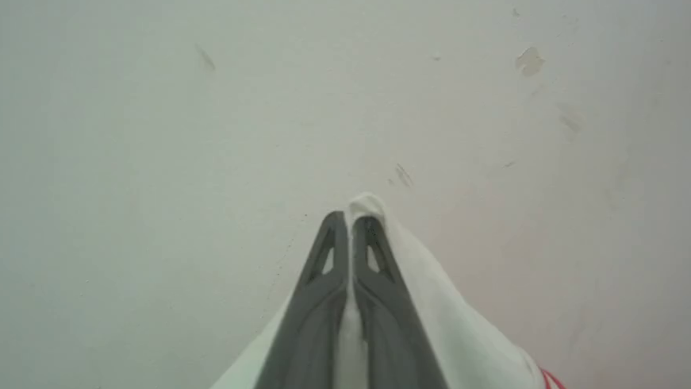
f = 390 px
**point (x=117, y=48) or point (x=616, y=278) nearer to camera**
point (x=117, y=48)

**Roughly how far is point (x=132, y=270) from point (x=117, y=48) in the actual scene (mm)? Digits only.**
123

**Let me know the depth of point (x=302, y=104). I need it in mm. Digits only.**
220

